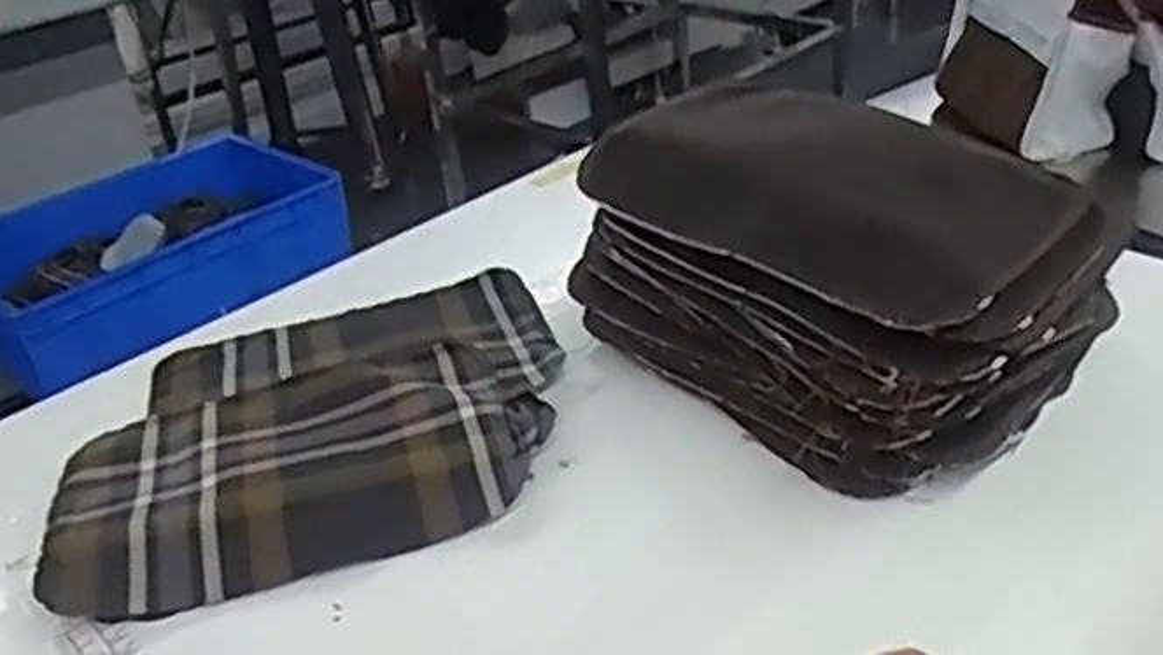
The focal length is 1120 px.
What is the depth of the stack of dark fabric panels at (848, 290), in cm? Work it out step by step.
Opposite edges: (567, 290), (1109, 290)
Physical size ≈ 23.7 cm
Apparent size = 1109 − 567 = 542 px
Distance from the camera = focal length × physical size ÷ apparent size = 1120 × 23.7 ÷ 542 = 49.0 cm
